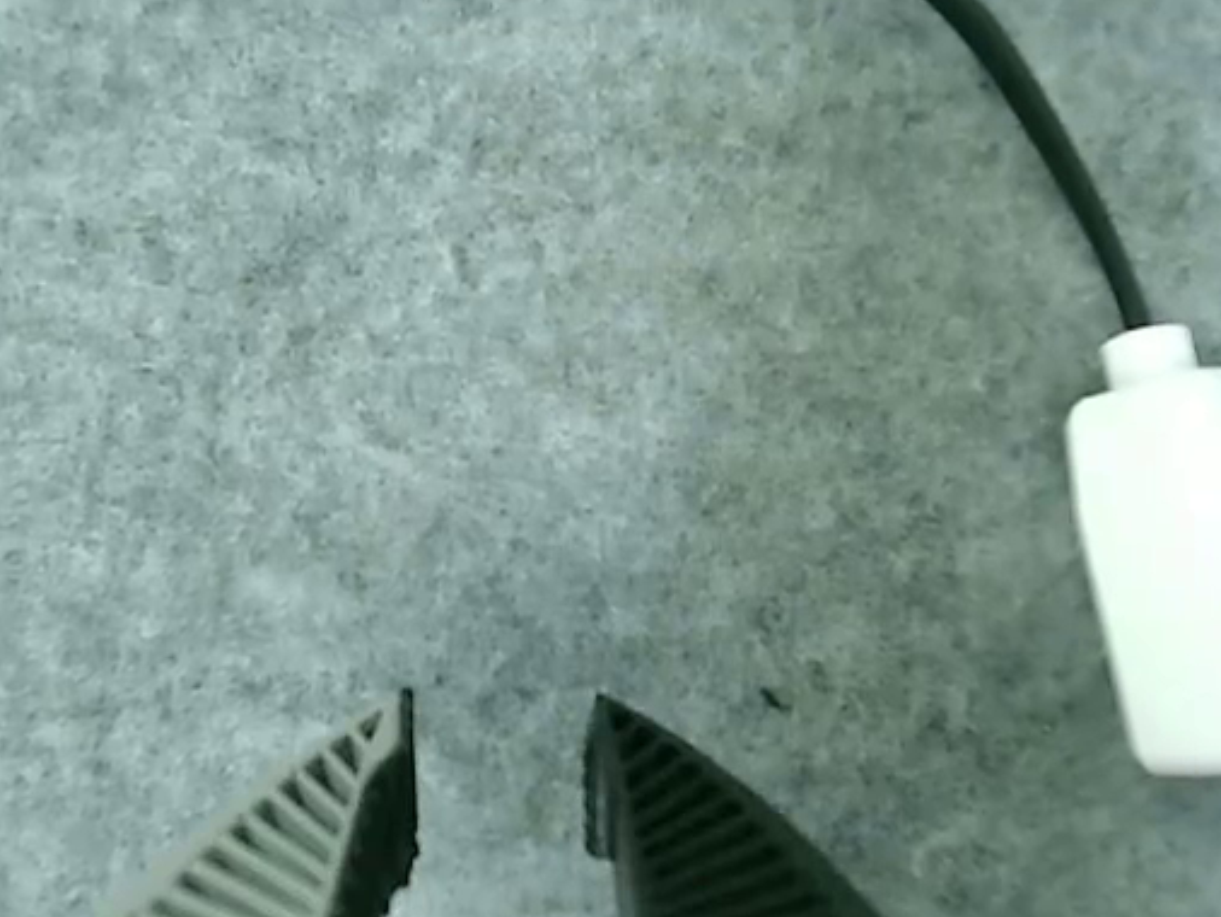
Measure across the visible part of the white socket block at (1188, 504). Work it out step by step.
Physical span ≈ 5.6 cm
Edge pixels: (1188, 331), (1188, 773)
Apparent span = 773 - 331 = 442 px
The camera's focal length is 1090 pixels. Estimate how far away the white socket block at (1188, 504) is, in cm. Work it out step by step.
Distance = focal length · physical span / apparent span = 1090 · 5.6 / 442 = 13.8 cm
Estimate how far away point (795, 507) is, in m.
0.155
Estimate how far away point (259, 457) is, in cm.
15.4
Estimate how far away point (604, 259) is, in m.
0.158
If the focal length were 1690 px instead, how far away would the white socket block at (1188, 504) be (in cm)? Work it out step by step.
Distance = focal length · physical span / apparent span = 1690 · 5.6 / 442 = 21.4 cm
